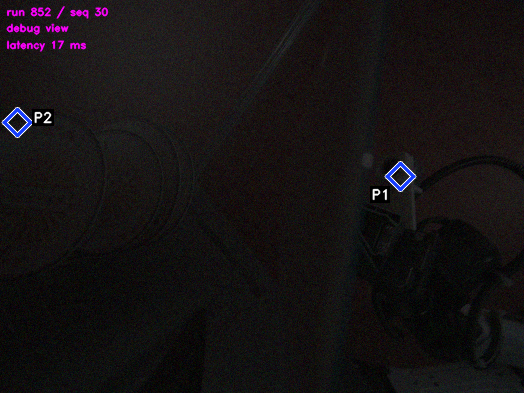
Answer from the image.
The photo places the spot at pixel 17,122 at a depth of 256 mm.
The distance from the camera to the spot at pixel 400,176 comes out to 247 mm.
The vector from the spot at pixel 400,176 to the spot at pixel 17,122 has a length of 451 mm.
